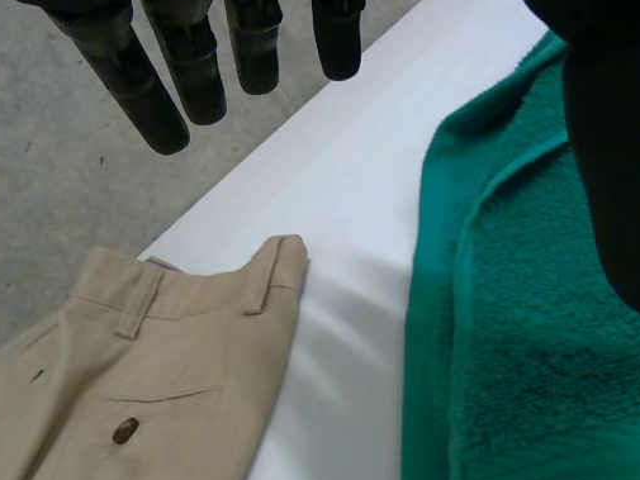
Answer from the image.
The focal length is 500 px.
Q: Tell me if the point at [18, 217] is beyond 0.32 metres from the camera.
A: Yes.
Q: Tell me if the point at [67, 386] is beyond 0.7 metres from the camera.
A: No.
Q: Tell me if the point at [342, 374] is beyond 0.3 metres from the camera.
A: No.
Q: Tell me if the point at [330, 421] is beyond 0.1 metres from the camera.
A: Yes.
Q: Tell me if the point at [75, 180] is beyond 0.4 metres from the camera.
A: Yes.
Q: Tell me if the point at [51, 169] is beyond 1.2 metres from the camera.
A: No.
